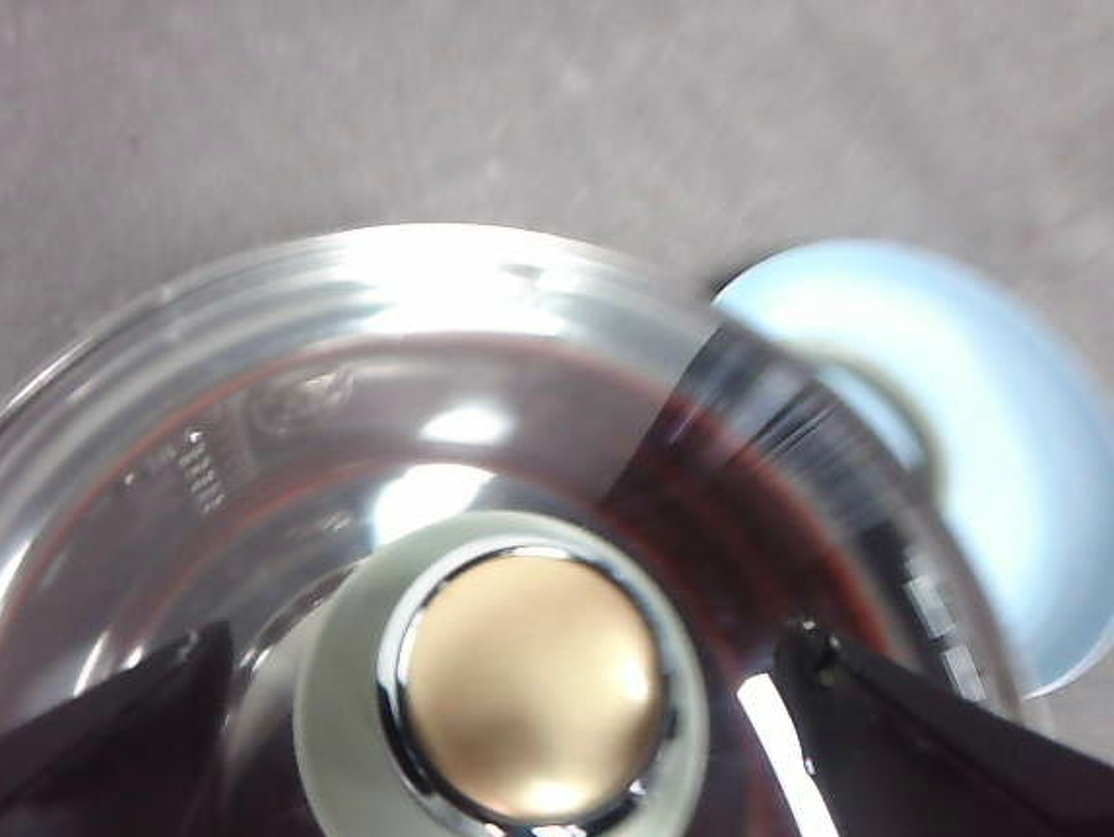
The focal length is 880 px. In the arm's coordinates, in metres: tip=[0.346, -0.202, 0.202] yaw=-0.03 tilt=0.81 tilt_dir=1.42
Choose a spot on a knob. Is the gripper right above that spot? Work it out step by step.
Knob: pixel (523, 688)
Spot straight below the gripper: (506, 645)
Gap right in the picture ≈ 0.001 m
Gap up in the picture ≈ -0.007 m
Picture right, in the arm's axes = (cos(yaw), sin(yaw)) = (cos(-0.03), sin(-0.03)) = (1.000, -0.030)
Picture up, in the arm's axes = (-sin(yaw), cos(yaw)) = (0.030, 1.000)
Move = gap right × picture right + gap up × picture up = 0.001 × (1.000, -0.030) + (-0.007) × (0.030, 1.000) = (0.001, -0.007) m
Goal = tip + move = (0.346, -0.202) + (0.001, -0.007) = (0.347, -0.209) m
Length of the move = √(0.001² + (-0.007)²) = 0.007 m
Lined up (within 0.02 m)? 0.007 < 0.02, so yes
